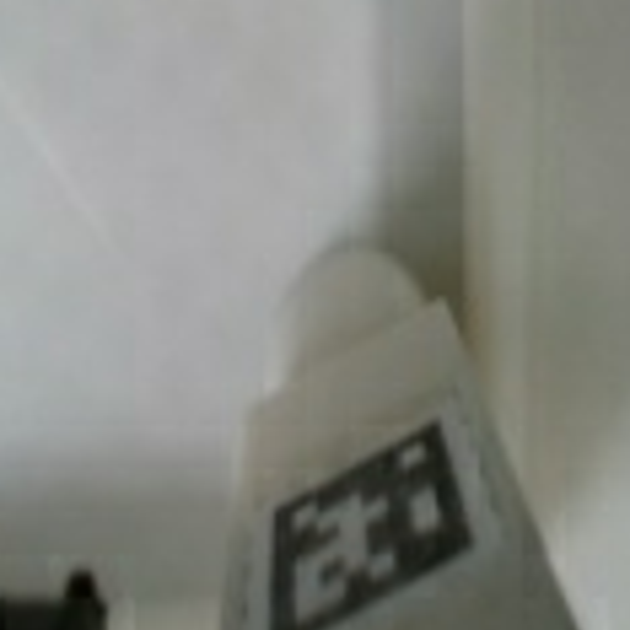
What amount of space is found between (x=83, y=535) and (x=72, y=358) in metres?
0.018

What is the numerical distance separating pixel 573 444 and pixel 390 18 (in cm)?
5.0

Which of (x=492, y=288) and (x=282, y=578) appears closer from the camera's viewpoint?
(x=282, y=578)

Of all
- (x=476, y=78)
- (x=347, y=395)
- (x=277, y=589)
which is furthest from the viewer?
(x=476, y=78)

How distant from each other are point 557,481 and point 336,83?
0.052 metres

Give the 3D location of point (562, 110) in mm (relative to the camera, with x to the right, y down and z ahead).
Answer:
(37, -17, 123)

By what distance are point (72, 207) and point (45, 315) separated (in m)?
0.011

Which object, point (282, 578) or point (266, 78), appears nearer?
point (282, 578)

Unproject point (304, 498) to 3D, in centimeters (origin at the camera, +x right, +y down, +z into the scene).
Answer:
(-0.1, 1.2, 10.5)

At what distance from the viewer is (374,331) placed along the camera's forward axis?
14.8 cm

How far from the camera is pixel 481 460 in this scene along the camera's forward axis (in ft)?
0.310

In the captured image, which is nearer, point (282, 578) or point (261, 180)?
point (282, 578)

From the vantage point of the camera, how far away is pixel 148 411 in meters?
0.152

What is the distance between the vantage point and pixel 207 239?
0.148 m

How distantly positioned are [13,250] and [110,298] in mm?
16

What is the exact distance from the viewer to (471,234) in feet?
0.474

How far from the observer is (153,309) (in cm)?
15.0

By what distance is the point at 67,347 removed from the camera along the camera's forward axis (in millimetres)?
150

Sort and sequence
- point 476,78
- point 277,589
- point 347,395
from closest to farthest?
point 277,589 → point 347,395 → point 476,78

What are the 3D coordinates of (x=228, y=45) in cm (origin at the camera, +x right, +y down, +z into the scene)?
(-1.5, -2.6, 14.4)

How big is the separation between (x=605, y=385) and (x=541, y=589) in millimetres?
57

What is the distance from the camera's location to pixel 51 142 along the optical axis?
0.477ft

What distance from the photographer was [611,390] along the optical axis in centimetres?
12.9
